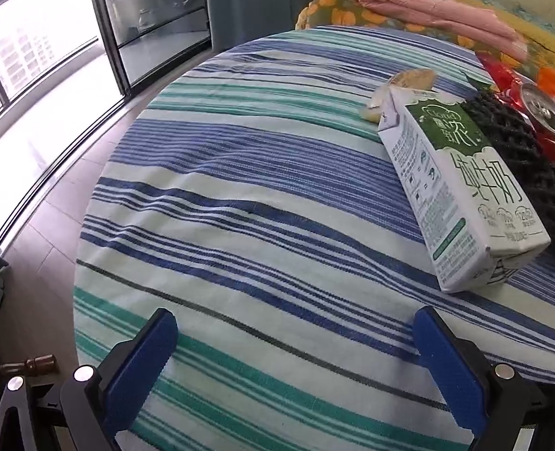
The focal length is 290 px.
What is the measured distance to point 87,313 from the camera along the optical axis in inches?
4.48

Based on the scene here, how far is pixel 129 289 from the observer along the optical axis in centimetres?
12.2

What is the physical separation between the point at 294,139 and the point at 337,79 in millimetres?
105

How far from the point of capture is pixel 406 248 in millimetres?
128

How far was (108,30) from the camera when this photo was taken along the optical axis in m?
0.924

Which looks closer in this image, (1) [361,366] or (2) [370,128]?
(1) [361,366]

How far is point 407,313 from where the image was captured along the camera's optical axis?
0.109 meters

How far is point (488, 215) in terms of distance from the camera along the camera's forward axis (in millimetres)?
93

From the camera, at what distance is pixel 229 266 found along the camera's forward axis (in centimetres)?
12.7

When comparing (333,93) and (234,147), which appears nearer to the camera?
(234,147)

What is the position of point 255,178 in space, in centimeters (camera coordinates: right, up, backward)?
(-1.3, 2.7, -16.1)

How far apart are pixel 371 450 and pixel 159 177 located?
0.583 ft

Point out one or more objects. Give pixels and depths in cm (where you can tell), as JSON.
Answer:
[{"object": "window", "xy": [14, 27]}, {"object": "milk carton", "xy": [452, 187], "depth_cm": 10.5}, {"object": "floor", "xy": [43, 248]}]

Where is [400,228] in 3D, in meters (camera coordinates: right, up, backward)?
(0.062, -0.001, -0.136)

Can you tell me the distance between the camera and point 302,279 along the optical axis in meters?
0.121

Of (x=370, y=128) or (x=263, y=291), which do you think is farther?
(x=370, y=128)

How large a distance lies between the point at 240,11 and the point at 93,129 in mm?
992

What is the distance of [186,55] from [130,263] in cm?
174.5
